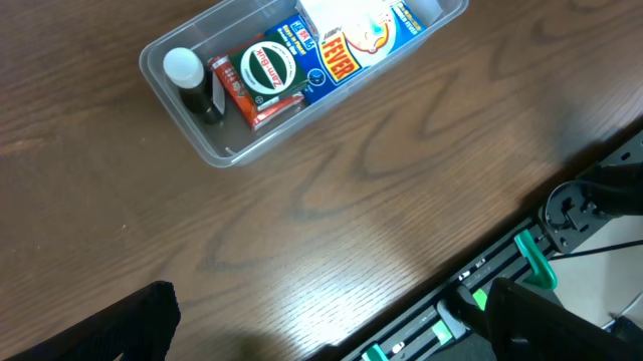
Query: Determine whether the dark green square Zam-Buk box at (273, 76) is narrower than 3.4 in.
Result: Yes
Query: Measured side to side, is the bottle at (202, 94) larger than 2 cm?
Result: Yes
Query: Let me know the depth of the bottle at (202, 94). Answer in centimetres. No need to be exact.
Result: 31 cm
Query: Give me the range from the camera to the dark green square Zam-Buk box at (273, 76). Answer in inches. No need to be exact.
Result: 13 in
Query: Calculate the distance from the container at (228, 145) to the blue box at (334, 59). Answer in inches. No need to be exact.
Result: 6 in
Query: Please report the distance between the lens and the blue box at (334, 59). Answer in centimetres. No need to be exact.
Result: 38 cm
